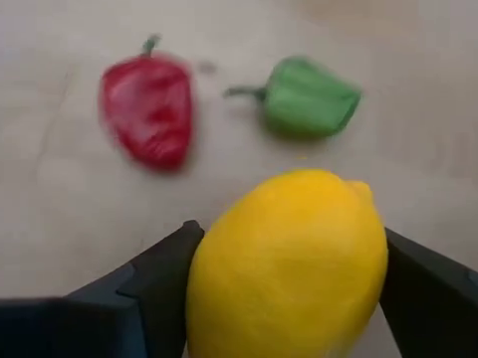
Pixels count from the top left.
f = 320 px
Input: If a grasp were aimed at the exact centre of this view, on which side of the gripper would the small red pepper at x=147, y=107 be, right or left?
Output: Left.
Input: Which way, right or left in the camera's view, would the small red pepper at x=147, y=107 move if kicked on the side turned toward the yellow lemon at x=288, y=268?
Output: Left.
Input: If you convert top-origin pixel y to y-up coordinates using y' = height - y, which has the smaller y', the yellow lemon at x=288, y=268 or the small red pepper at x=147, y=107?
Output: The yellow lemon.
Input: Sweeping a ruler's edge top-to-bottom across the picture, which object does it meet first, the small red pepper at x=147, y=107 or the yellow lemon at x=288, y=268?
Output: The small red pepper.
